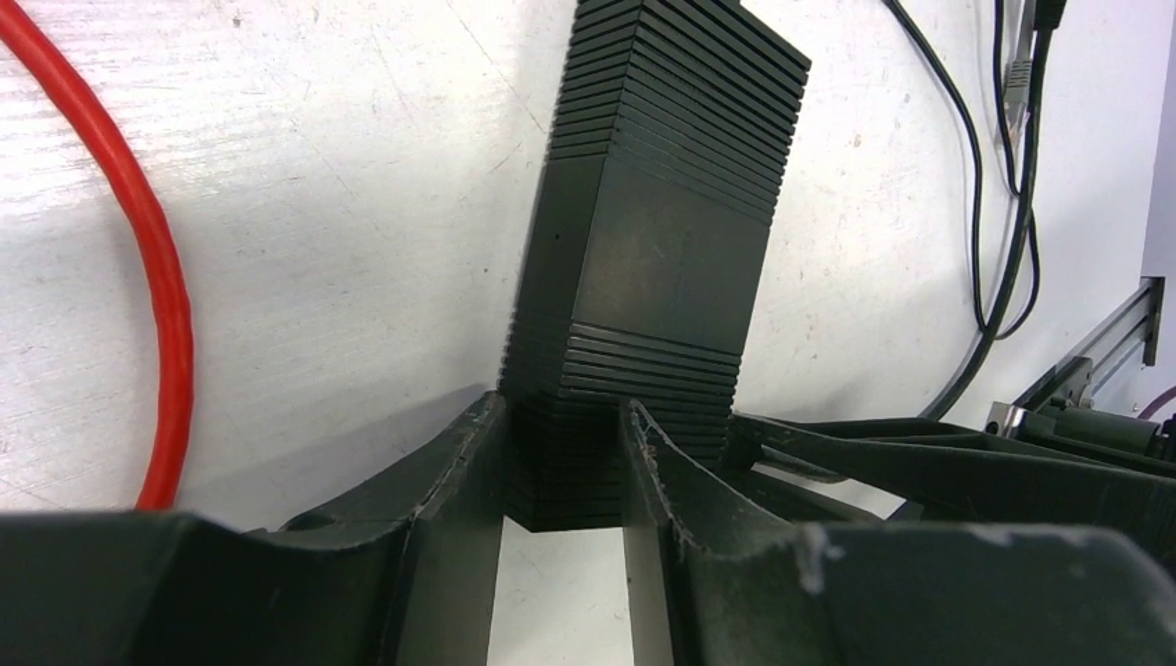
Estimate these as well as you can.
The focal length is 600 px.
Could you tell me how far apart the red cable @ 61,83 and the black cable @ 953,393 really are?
0.382 metres.
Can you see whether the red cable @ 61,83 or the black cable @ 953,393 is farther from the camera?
The black cable.
